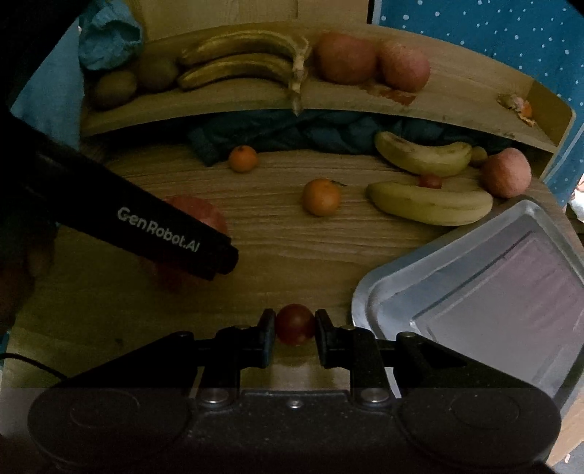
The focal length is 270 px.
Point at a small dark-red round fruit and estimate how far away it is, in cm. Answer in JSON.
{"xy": [295, 325], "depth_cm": 13.1}
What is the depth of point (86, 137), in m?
0.253
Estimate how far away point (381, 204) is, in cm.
23.0
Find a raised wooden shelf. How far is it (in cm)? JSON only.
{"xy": [219, 109], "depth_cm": 24.6}
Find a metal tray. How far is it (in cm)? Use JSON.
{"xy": [475, 292], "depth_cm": 19.0}
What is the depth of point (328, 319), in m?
0.123
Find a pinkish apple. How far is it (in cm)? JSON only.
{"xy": [506, 172], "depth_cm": 22.0}
